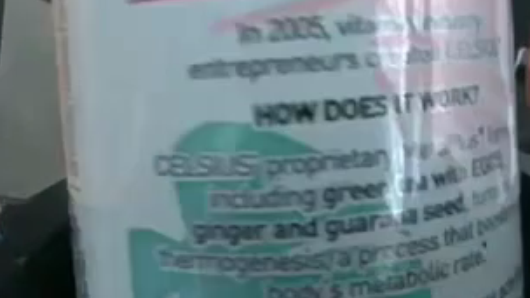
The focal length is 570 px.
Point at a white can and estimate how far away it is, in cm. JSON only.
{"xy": [281, 88], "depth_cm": 6.0}
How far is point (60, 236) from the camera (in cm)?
7.2
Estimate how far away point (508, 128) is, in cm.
7.5
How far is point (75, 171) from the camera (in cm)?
7.0
